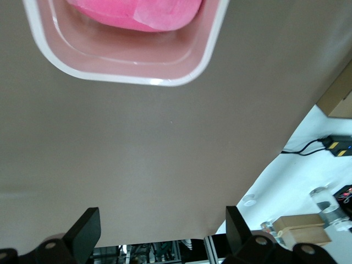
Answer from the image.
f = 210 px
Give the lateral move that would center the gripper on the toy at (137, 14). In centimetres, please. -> 4.7 to the left
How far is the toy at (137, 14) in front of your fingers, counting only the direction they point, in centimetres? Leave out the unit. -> 18.3
